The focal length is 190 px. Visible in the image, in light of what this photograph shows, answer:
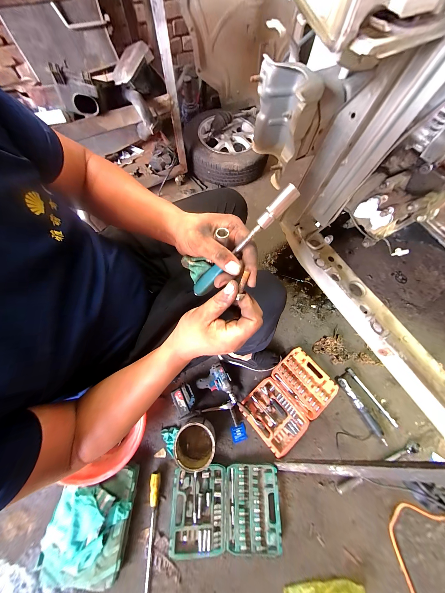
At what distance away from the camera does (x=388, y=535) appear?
2.187 ft

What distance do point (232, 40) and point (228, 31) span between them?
4.4 cm

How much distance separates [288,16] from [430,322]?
6.578ft

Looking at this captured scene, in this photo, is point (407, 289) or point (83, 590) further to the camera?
point (407, 289)

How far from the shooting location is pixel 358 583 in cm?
62.3

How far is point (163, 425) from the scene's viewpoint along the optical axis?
2.631ft

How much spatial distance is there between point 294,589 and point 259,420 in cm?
47.5

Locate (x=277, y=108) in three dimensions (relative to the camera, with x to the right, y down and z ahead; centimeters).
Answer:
(10.8, -36.4, 36.2)

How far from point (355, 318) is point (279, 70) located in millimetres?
514

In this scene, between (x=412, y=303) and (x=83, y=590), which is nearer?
(x=83, y=590)

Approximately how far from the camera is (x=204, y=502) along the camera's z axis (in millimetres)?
682

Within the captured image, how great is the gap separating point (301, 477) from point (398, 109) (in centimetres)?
110.9

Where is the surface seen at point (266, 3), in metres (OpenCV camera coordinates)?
(0.270, -1.787, 1.140)

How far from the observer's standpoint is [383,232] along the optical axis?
543mm

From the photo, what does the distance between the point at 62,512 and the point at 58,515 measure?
10 mm

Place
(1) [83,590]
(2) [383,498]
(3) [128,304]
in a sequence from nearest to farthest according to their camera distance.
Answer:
(3) [128,304], (1) [83,590], (2) [383,498]

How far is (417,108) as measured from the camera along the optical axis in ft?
0.959

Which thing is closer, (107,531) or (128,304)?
(128,304)

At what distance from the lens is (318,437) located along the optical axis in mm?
787

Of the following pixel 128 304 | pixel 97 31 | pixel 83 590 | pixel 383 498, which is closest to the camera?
pixel 128 304

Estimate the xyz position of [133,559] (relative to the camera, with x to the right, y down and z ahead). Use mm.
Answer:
(-314, 931, 662)

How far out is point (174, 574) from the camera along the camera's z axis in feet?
2.100

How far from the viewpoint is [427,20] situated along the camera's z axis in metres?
0.210
